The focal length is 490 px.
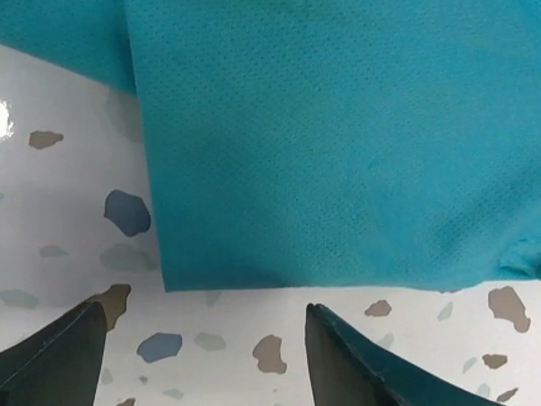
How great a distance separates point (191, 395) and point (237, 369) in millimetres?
19

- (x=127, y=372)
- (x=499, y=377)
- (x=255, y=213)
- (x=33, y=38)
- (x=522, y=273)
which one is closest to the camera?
(x=33, y=38)

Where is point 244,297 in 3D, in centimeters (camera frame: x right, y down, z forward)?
(-0.9, 3.2, 16.5)

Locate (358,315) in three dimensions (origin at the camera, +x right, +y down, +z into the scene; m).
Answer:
(0.032, 0.041, 0.181)

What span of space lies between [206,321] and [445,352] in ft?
0.329

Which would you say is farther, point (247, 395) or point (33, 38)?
point (247, 395)

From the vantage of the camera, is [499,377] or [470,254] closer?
[470,254]

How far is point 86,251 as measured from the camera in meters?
0.144

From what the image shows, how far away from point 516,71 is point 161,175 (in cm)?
10.4

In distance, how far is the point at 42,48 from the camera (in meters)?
0.110

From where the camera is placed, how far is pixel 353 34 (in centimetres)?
12.6

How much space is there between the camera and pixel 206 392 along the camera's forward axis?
0.177m

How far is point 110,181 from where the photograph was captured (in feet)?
0.454

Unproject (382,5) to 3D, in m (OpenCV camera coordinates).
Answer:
(0.027, -0.048, 0.124)

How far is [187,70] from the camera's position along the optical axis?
0.118 m

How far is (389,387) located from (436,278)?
0.308 ft

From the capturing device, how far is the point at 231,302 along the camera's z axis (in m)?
0.165

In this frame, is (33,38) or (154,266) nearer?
(33,38)

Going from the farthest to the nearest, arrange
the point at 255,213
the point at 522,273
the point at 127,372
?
1. the point at 522,273
2. the point at 127,372
3. the point at 255,213

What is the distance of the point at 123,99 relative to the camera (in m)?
0.131

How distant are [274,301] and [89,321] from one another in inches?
2.61

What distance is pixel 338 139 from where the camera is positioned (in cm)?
14.0
